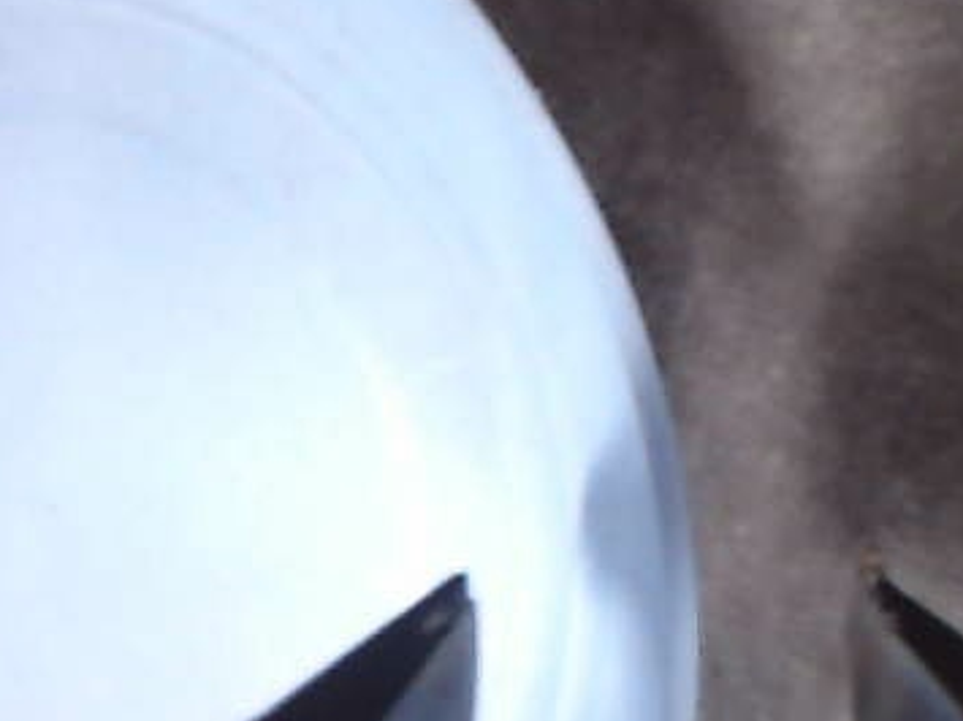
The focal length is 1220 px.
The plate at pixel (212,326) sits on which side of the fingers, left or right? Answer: left
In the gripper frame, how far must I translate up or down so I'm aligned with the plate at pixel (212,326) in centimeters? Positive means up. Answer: 2.1
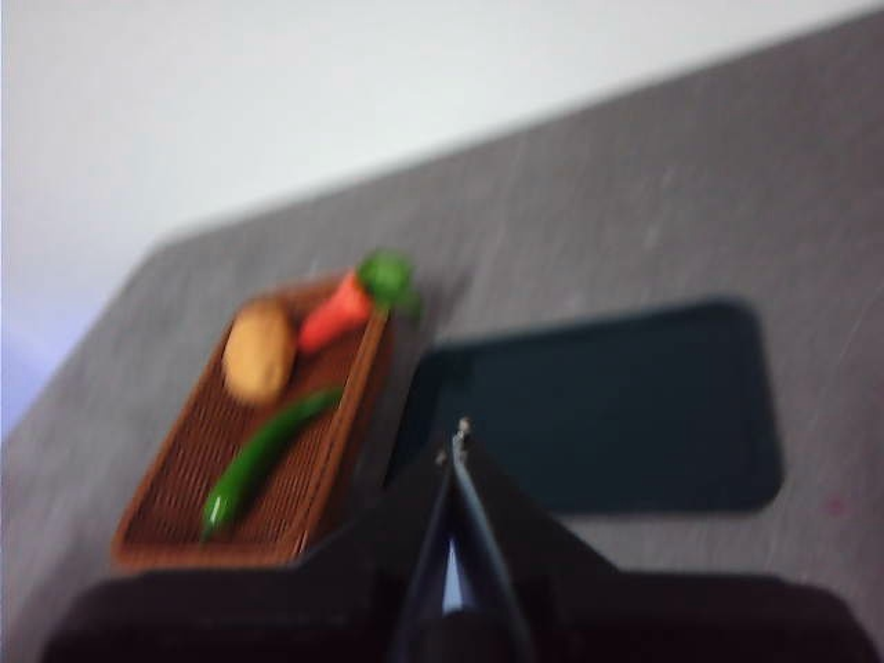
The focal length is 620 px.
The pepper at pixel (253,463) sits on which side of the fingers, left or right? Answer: left
